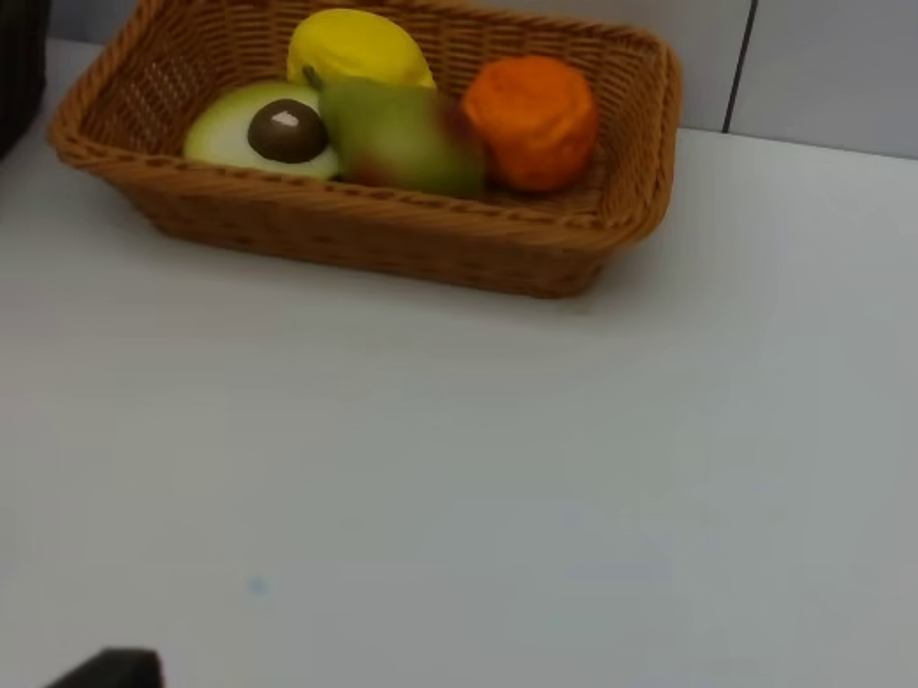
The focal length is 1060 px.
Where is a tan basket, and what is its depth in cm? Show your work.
Position in the image: (370, 241)
Opposite edges: (74, 86), (674, 175)
Apparent span = √((674 - 74)² + (175 - 86)²) = 607 px
Actual span ≈ 29.7 cm
Distance = focal length × actual span / apparent span = 1060 × 29.7 / 607 = 51.9 cm
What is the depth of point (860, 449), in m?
0.500
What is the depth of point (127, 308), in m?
0.523
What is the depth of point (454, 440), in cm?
48.4
